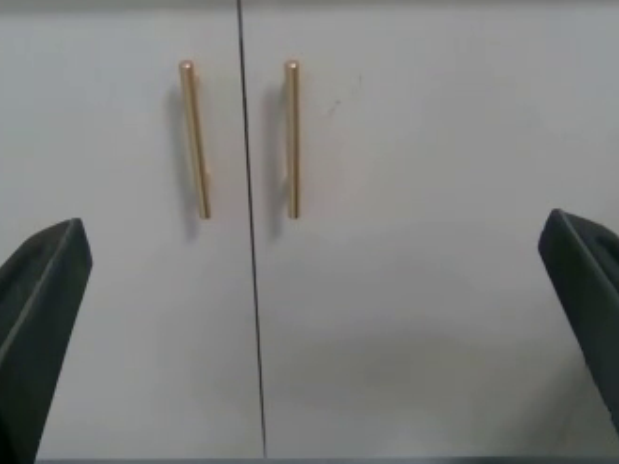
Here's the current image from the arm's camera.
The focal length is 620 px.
camera to pixel 262,109 distance pls
=> Approximately 21.0 inches
Pixel 540,115 nearer to the lens than pixel 100,455?
=> Yes
Determine the distance from pixel 149,188 to pixel 262,109.
=> Approximately 5.3 inches
Is the camera more than 18 inches away from pixel 529,399?
=> Yes
Find the depth of pixel 149,188.
=> Approximately 22.7 inches
Camera-to-pixel 183,344 range?
=> Approximately 28.4 inches
the camera and pixel 117,297 less than 11 inches apart?
=> No
What distance is there between pixel 100,455 and pixel 183,344?
=> Approximately 11.0 inches
